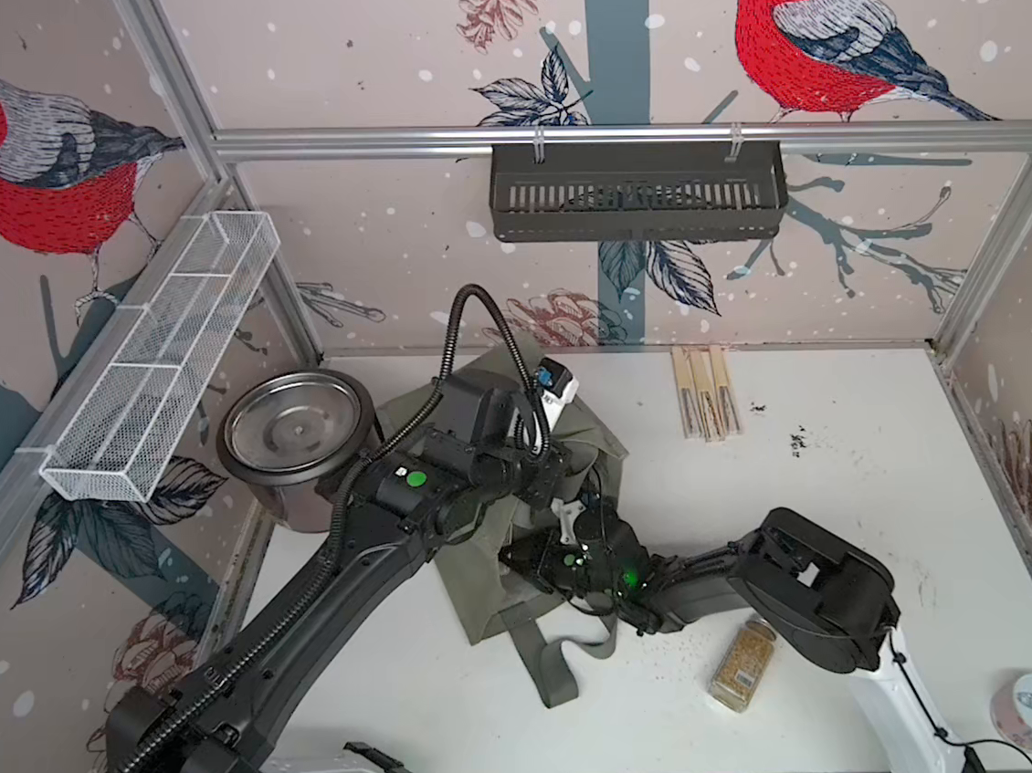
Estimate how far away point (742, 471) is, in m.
1.070
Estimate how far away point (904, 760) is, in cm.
63.4
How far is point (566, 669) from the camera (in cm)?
85.1
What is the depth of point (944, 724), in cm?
63.5
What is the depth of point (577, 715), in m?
0.835
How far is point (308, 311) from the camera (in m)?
1.209
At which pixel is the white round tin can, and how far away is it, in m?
(1029, 712), 0.774 m
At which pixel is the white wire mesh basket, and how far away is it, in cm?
(185, 318), 84.5 cm
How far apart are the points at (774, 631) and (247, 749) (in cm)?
41.2
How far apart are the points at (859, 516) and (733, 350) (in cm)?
38.2
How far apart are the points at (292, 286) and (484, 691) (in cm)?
75.7
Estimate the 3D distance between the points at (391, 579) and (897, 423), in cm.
91.3
